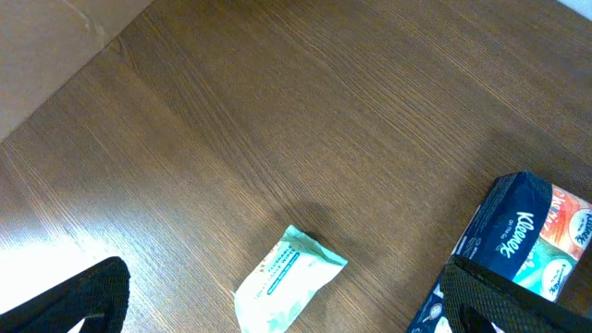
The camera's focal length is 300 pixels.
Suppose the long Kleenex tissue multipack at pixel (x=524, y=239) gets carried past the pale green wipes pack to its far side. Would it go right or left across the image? left
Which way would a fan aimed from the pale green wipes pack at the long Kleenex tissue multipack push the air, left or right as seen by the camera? right
